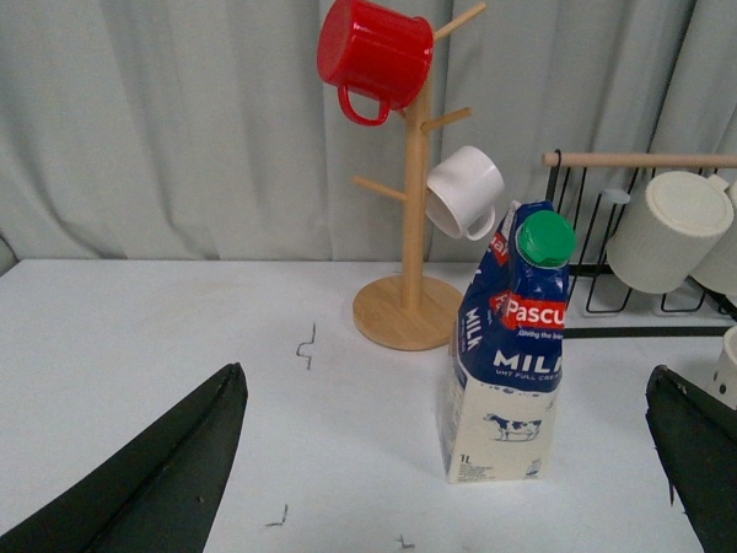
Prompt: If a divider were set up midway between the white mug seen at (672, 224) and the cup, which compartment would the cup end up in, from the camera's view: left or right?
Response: left

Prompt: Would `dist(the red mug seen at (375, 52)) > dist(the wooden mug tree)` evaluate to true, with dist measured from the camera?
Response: no

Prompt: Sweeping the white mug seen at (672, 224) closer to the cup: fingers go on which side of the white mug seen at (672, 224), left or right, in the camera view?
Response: right

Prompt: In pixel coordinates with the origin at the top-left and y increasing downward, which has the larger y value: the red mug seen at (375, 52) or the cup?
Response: the cup

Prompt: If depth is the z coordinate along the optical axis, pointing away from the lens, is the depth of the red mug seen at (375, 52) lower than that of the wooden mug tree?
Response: yes

